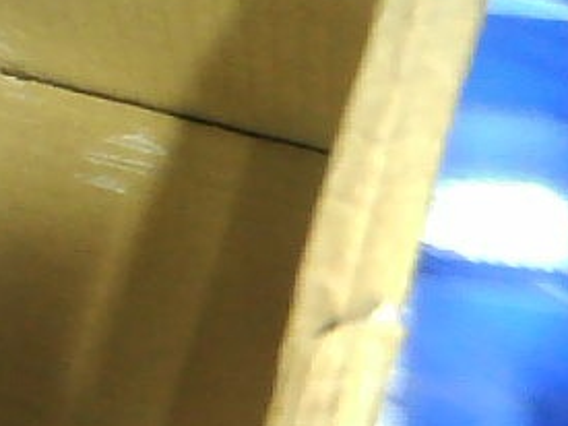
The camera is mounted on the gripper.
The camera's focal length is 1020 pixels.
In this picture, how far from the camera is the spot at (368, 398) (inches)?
Roughly 4.0 in from the viewpoint.
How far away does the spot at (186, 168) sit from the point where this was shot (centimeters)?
Its depth is about 33.2 cm.
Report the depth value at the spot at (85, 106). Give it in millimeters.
About 342 mm.
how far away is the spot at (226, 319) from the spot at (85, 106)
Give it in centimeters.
Best guess: 9.0 cm.
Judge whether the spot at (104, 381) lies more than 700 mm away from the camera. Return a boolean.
False
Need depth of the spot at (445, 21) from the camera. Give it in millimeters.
The depth is 128 mm.
